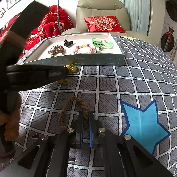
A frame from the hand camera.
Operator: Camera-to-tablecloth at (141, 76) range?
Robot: 7.0 in
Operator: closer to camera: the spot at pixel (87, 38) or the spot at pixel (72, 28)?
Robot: the spot at pixel (87, 38)
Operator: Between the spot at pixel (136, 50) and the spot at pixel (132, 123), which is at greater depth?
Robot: the spot at pixel (136, 50)
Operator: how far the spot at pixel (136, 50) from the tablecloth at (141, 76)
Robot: 6.1 in
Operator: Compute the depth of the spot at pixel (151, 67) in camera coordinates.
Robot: 7.9 in
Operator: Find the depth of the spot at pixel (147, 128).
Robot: 4.1 in
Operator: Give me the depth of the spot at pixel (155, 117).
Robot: 4.5 in
